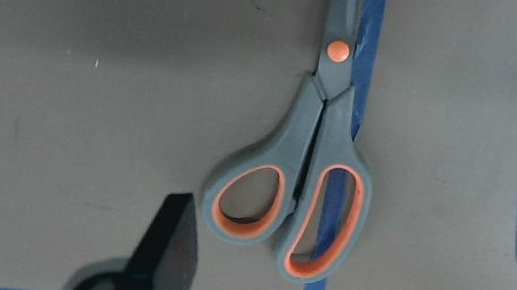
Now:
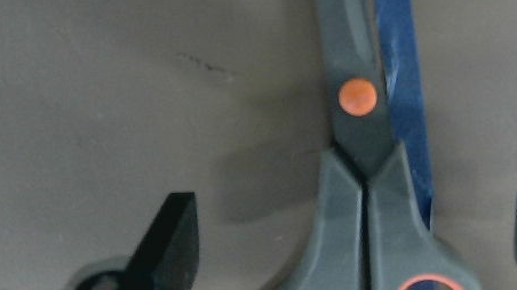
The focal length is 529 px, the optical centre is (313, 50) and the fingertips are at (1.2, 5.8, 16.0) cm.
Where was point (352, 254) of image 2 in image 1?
[305, 141]
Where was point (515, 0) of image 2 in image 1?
[442, 25]
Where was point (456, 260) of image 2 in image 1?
[363, 163]
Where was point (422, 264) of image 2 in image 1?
[343, 159]
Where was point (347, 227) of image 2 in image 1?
[307, 125]
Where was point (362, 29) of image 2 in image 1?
[352, 14]
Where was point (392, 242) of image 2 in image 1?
[330, 141]
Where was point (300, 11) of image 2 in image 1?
out of view
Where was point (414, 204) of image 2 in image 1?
[349, 123]
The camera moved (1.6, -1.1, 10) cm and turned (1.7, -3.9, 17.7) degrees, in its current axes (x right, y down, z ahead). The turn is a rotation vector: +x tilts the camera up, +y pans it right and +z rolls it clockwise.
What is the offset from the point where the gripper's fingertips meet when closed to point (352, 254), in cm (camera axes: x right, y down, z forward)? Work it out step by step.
Same point in image 1: (305, 141)
Lens distortion: small
Corrected for the turn = (305, 141) rotated by (-1.7, 3.9, -17.7) degrees = (371, 150)
Disparity in y = 150 - 254 = -104 px
Pixels from centre = 150 - 50 = 100 px
Depth = (focal length * move down - pixels from centre * move ahead) / disparity = (529 * (-1.1) - 100 * 10) / (-104) = (-581.9 - 1000) / (-104) = -1581.9 / (-104) = 15.2 cm
Right of the camera = (x - centre x) * depth / focal length = (352 - 313) * 15.2 / 529 = 1.1 cm
Down from the camera = (y - centre y) * depth / focal length = (254 - 50) * 15.2 / 529 = 5.9 cm
Offset = (right, down, depth) - fingertips = (1.1, 5.9, 15.2) - (1.2, 5.8, 16.0) = (-0.1, 0.1, -0.8) cm
Between the fingers? yes
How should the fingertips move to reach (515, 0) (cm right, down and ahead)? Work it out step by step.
Same point in image 1: (442, 25)
Lens distortion: small
Corrected for the turn = (442, 25) rotated by (-1.7, 3.9, -17.7) degrees = (468, -4)
Disparity in x = 468 - 515 = -47 px
Pixels from centre = 468 - 313 = 155 px
Depth = (focal length * move right - pixels from centre * move ahead) / disparity = (529 * 1.6 - 155 * 10) / (-47) = (846.4 - 1550) / (-47) = -703.6 / (-47) = 15.0 cm
Right of the camera = (x - centre x) * depth / focal length = (515 - 313) * 15.0 / 529 = 5.7 cm
Down from the camera = (y - centre y) * depth / focal length = (0 - 50) * 15.0 / 529 = -1.4 cm
Offset = (right, down, depth) - fingertips = (5.7, -1.4, 15.0) - (1.2, 5.8, 16.0) = (4.5, -7.2, -1.0) cm
Between the fingers? no
